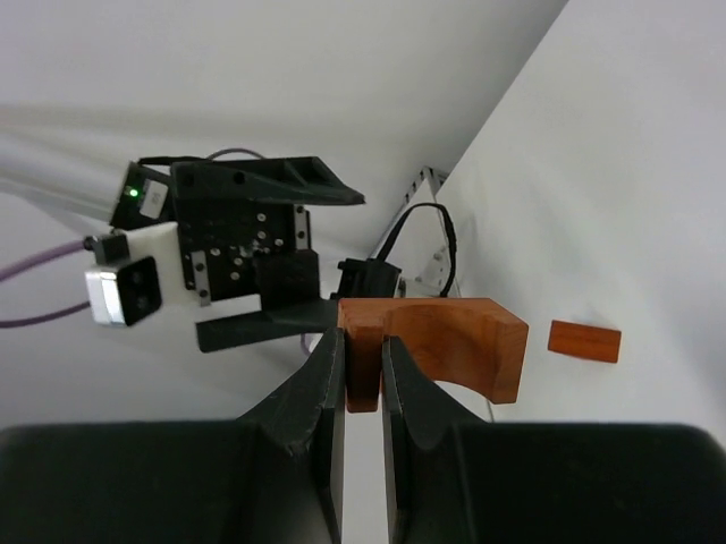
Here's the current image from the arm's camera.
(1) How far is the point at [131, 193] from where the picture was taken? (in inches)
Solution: 14 inches
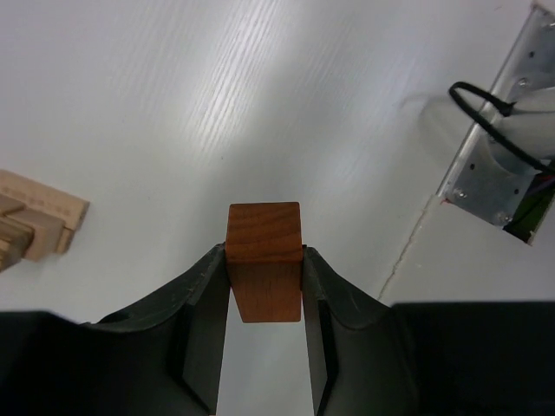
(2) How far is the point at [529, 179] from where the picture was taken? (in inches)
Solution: 14 inches
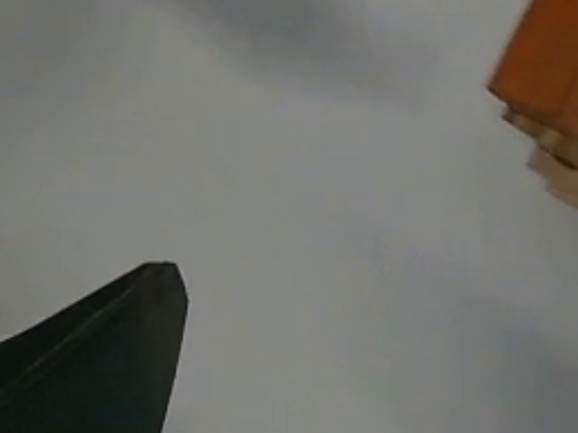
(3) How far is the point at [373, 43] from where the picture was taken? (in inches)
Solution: 18 inches
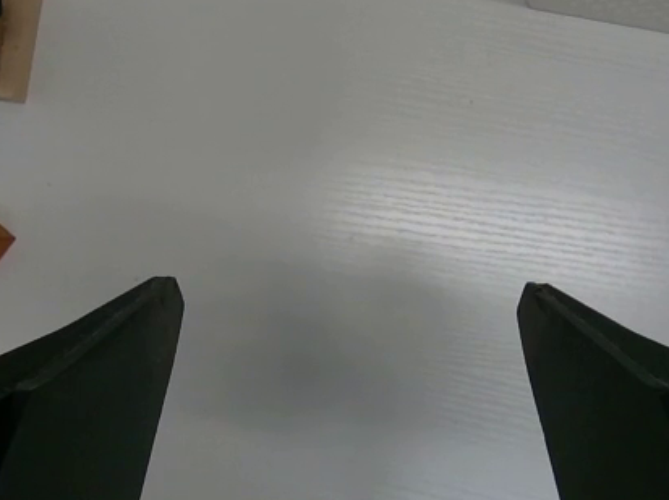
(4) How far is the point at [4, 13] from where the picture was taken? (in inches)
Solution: 14 inches
